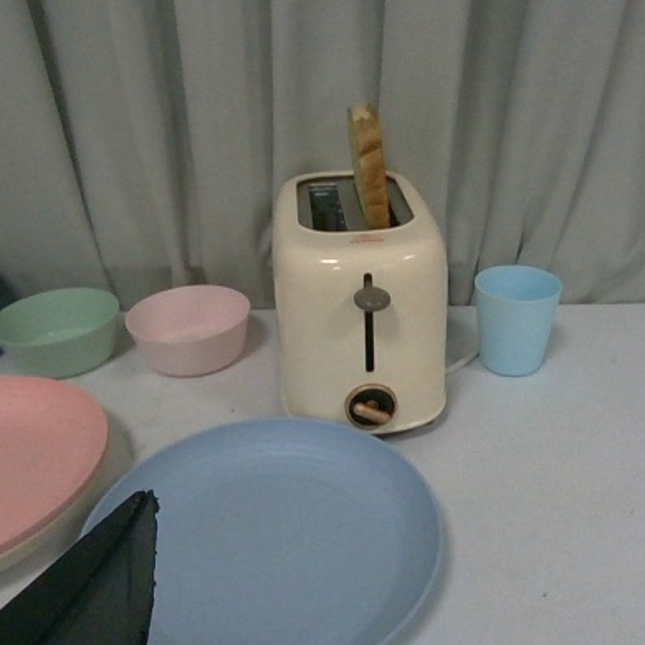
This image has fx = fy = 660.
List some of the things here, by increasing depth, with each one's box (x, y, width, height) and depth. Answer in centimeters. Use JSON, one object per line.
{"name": "cream toaster", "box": [273, 170, 175, 263], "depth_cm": 46.2}
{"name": "bread slice", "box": [347, 103, 43, 127], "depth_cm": 50.2}
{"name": "light blue cup", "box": [475, 265, 87, 112], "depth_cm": 56.4}
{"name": "pink bowl", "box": [126, 284, 124, 93], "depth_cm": 68.4}

